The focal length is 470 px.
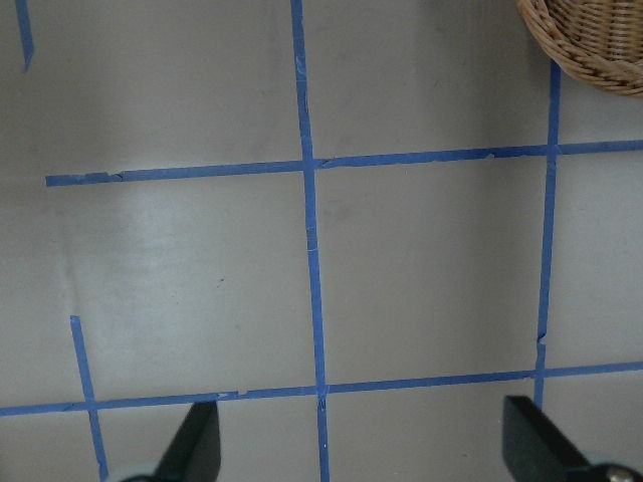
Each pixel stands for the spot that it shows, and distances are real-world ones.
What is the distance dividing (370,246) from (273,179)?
11.6 centimetres

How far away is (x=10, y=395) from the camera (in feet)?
1.61

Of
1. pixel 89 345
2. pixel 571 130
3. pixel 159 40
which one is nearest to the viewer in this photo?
pixel 159 40

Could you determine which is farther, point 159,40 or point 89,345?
point 89,345

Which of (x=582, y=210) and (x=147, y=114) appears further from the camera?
(x=582, y=210)

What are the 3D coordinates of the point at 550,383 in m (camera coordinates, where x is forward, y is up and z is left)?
(0.508, -0.155, -0.247)

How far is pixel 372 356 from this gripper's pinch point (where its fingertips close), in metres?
0.34

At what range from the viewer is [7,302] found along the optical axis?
1.534ft

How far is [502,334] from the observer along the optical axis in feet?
1.62

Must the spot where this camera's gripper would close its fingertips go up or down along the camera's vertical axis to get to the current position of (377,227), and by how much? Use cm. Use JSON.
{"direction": "up", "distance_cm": 7.1}

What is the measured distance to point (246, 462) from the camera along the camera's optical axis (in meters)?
0.52

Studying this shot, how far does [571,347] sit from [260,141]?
0.39 m

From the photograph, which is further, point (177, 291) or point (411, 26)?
point (177, 291)

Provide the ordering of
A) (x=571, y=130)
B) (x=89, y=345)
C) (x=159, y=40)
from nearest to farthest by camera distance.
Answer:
1. (x=159, y=40)
2. (x=571, y=130)
3. (x=89, y=345)

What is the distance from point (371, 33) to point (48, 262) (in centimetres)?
37.8

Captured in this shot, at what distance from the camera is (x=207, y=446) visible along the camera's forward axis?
0.13 meters

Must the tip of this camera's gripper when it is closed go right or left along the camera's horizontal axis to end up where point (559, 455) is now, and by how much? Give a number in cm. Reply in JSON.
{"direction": "right", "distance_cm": 4.5}

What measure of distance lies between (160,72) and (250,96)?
83 millimetres

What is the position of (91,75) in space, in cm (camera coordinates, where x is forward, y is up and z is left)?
(42.1, 14.9, 20.9)

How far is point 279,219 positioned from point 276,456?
0.876 feet

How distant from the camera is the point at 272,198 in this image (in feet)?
1.48

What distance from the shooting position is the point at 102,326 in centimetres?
47.7

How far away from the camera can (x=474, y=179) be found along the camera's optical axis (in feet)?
1.49

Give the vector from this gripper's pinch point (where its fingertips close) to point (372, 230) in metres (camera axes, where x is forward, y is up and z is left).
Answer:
(0.302, 0.068, -0.036)

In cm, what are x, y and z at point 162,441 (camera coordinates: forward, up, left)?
(50.9, -21.9, 17.6)

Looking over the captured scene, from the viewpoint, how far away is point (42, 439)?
504 mm

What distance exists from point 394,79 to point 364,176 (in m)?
0.09
